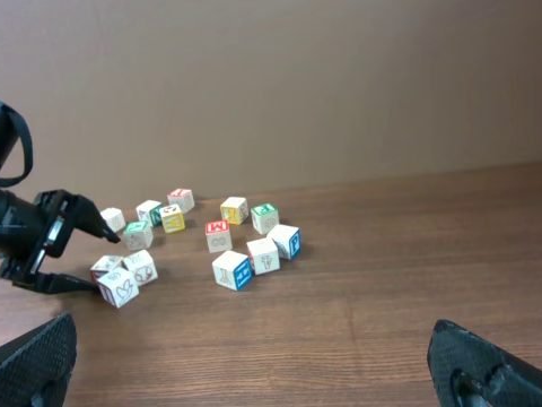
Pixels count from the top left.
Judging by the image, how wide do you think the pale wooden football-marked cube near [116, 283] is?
~41 mm

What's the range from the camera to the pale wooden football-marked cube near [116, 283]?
~404 mm

